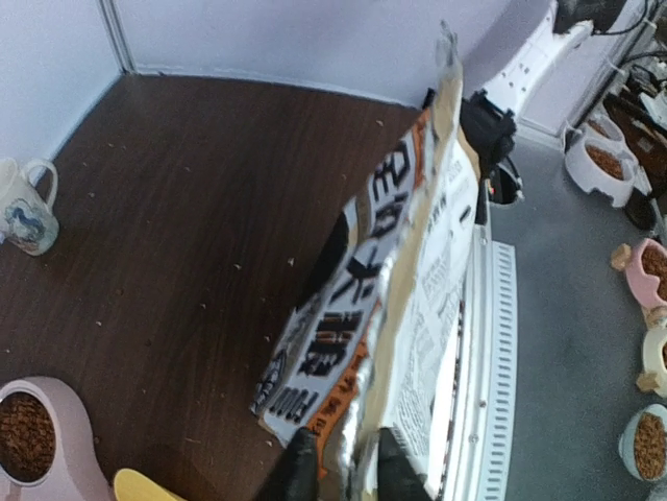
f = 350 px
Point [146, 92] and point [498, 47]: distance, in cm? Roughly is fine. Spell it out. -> sixty-nine centimetres
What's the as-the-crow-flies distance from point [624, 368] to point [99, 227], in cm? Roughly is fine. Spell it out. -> eighty-four centimetres
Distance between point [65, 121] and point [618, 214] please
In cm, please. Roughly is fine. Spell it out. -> one hundred fourteen centimetres
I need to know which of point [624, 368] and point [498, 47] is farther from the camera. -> point [498, 47]
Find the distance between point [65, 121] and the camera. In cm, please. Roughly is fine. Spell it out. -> fifty-two centimetres
